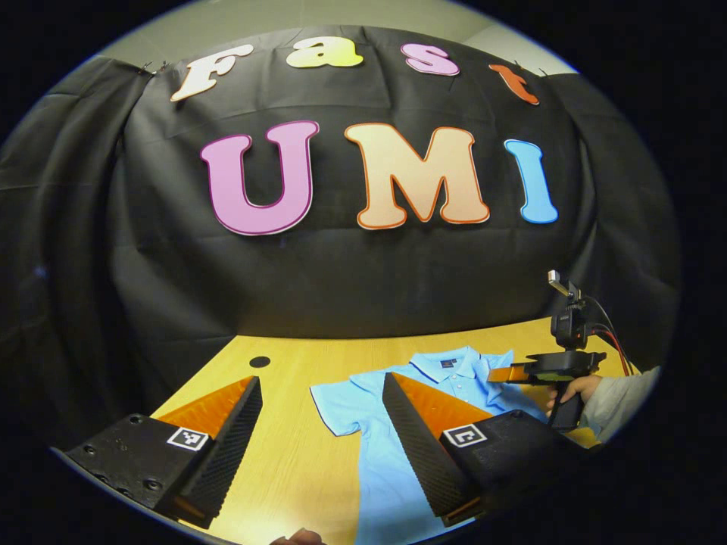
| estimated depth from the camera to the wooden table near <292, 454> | 25.1 cm |
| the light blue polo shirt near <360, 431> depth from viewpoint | 30.8 cm |
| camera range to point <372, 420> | 33.2 cm |
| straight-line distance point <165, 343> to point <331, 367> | 53.2 cm |
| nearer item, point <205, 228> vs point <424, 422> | point <424, 422> |
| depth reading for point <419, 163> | 51.8 cm |
